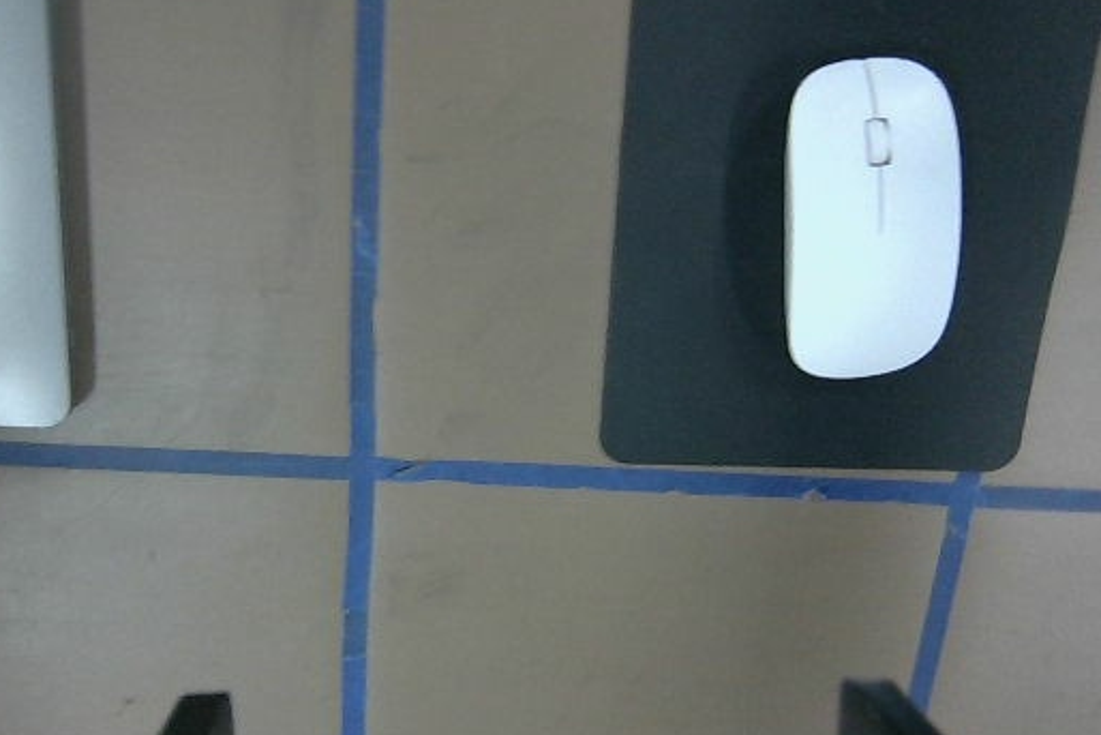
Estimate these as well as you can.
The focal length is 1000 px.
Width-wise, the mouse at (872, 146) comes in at 60 mm.
